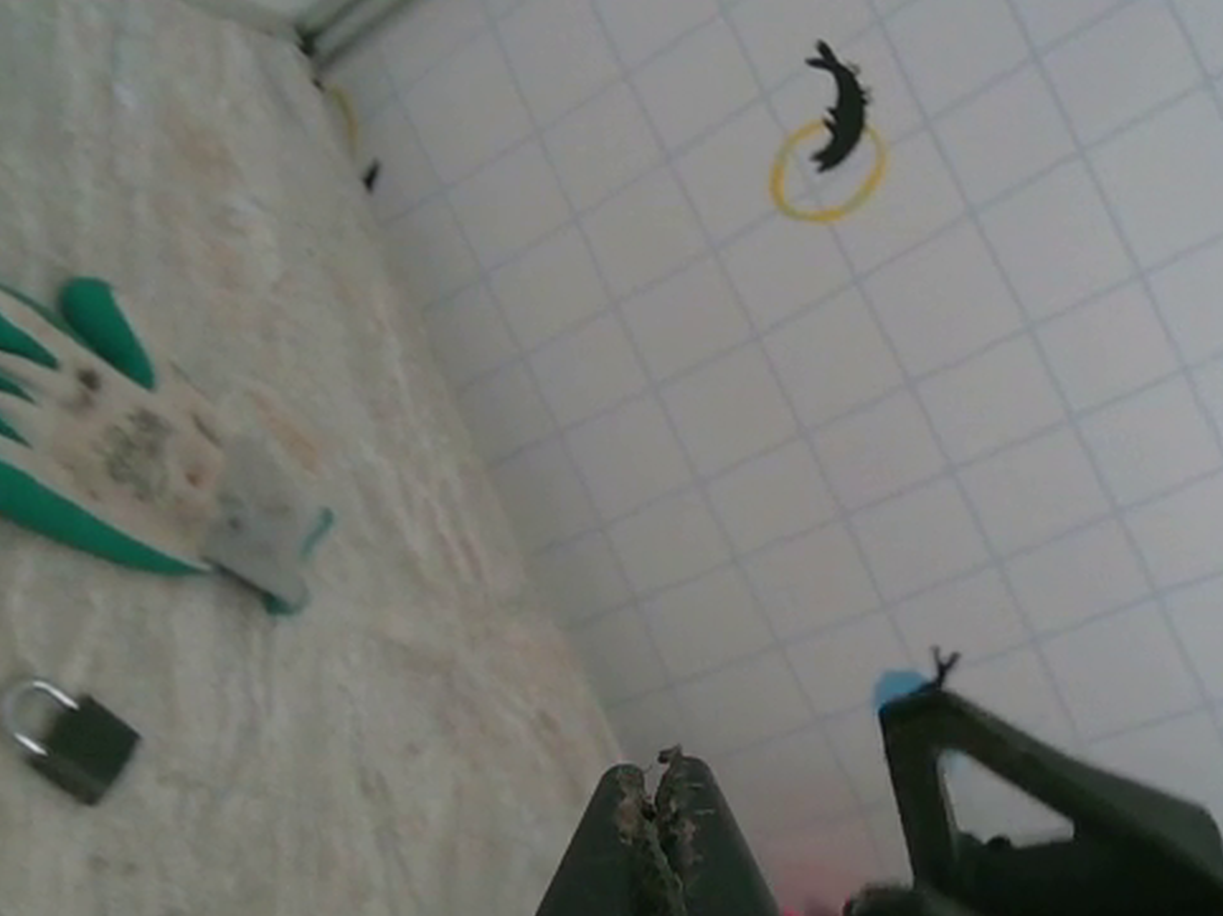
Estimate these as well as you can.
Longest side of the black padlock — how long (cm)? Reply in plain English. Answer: Best guess, 5.0 cm.
